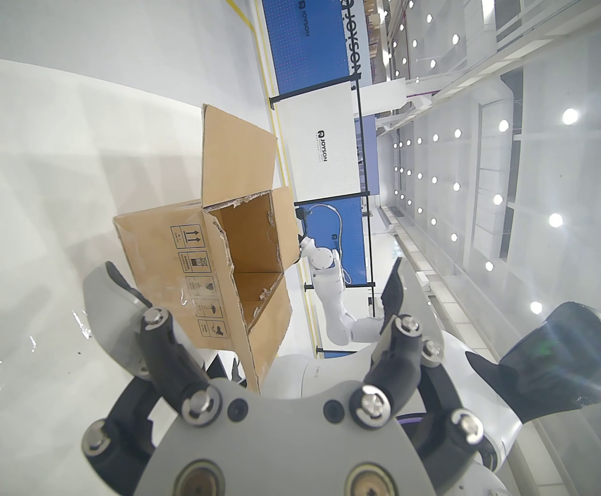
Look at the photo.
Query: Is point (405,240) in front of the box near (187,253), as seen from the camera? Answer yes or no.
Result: No.
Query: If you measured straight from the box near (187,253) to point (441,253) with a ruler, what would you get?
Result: Approximately 7.59 m.
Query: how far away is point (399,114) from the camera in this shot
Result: Approximately 5.91 m.
